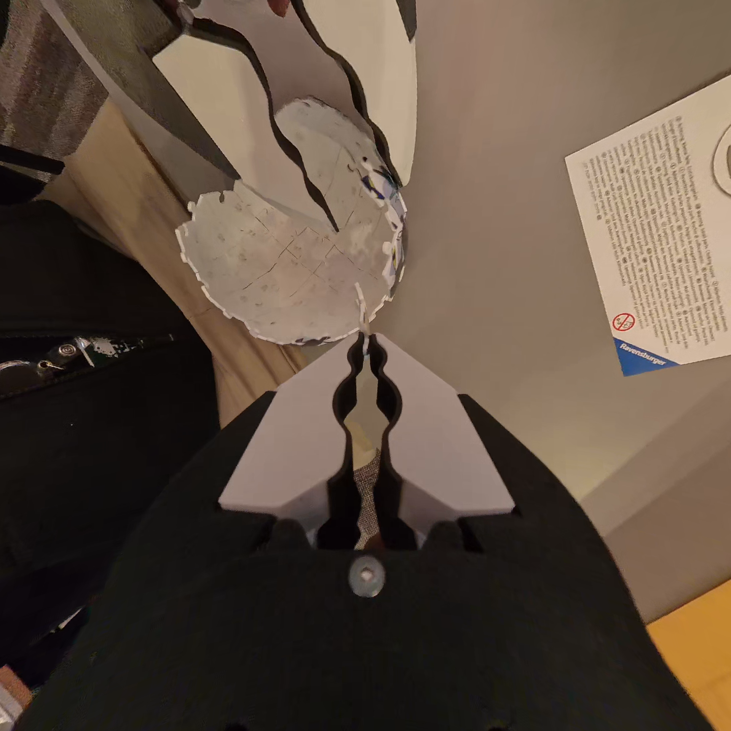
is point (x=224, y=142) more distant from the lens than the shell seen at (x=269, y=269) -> No.
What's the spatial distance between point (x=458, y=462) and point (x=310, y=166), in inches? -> The vector from point (x=458, y=462) to point (x=310, y=166) has a length of 6.7 in.
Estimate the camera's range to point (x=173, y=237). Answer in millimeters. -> The distance between the lens and point (x=173, y=237) is 299 mm.
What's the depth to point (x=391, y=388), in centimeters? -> Measured from the camera, point (x=391, y=388) is 9.9 cm away.
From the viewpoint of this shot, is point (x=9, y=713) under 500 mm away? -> No.
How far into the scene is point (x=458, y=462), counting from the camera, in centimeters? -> Point (x=458, y=462) appears at a camera distance of 7.4 cm.
